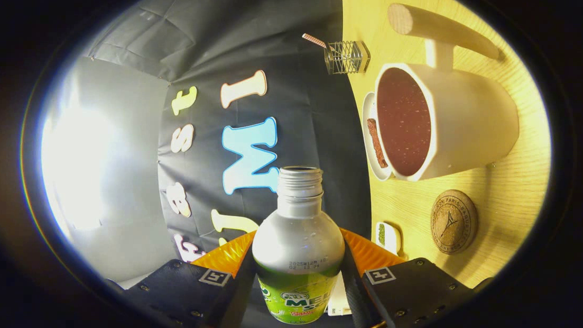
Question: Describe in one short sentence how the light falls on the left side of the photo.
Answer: A very bright glare washes out the left side.

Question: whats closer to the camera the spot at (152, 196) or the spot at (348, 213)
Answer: spot at (348, 213)

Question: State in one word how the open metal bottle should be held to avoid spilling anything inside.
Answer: Upright

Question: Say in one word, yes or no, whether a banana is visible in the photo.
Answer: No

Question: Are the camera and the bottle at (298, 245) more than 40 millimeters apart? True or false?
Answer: true

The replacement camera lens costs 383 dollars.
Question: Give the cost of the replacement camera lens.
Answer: 383 dollars

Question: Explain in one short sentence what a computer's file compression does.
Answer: It reduces the amount of storage space that files take up.

